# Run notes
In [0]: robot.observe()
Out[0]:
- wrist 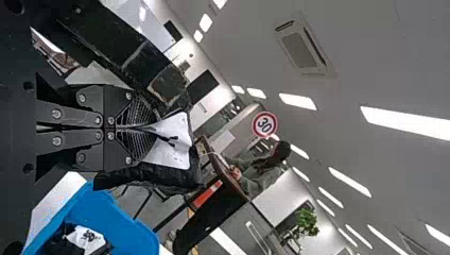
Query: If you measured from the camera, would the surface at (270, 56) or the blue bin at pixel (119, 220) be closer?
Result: The blue bin at pixel (119, 220).
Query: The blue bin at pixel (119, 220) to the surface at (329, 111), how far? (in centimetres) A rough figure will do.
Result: About 366 cm.
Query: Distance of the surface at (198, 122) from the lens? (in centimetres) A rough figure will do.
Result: About 715 cm.
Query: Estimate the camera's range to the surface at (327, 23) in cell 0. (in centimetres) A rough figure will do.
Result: About 245 cm.
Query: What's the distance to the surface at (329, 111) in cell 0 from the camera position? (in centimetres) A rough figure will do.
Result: About 365 cm.
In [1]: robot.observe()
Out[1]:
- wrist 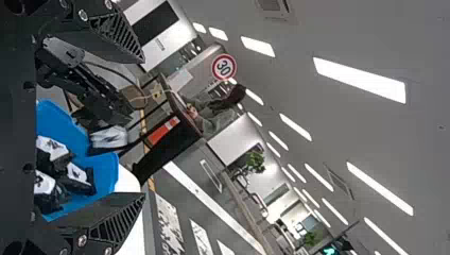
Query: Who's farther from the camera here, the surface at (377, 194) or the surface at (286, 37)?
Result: The surface at (377, 194).
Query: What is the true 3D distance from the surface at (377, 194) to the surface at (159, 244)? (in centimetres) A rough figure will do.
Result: About 375 cm.
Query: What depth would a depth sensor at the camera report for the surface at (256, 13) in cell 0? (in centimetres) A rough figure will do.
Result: About 351 cm.
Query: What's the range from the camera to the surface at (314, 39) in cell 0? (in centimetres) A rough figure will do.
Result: About 279 cm.
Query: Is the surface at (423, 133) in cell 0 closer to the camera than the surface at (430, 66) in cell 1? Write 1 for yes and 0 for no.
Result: 0
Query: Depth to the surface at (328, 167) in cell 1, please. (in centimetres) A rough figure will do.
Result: About 514 cm.
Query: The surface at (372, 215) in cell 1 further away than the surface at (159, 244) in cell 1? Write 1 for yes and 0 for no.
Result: 1
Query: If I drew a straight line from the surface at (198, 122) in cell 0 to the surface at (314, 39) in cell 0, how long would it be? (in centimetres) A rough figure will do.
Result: About 489 cm.
